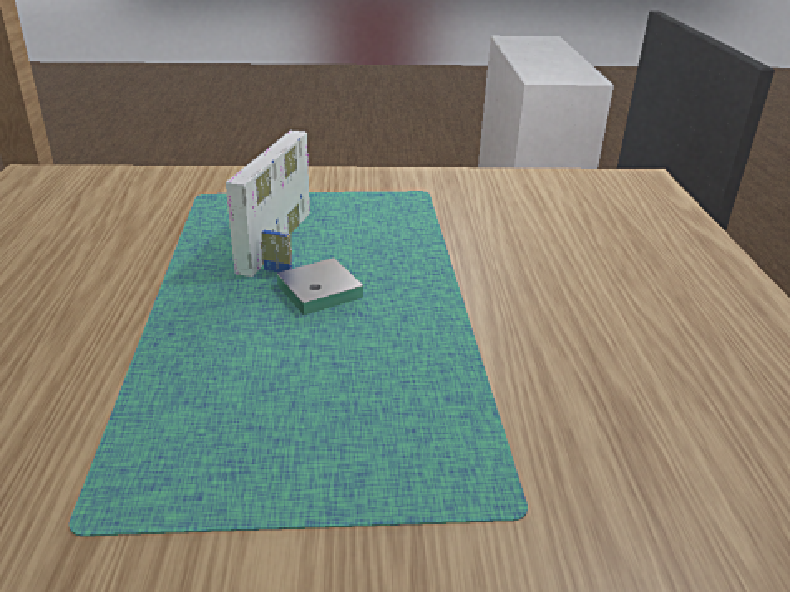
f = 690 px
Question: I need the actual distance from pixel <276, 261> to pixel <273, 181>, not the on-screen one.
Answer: 10.3 centimeters

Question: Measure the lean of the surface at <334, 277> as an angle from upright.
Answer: 90°

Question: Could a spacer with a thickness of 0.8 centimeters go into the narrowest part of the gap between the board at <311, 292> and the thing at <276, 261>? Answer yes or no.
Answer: Yes

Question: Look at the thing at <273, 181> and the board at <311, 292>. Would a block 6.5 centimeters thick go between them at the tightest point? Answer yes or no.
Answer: No

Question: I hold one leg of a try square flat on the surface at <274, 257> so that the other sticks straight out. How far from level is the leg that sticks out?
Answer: 0°

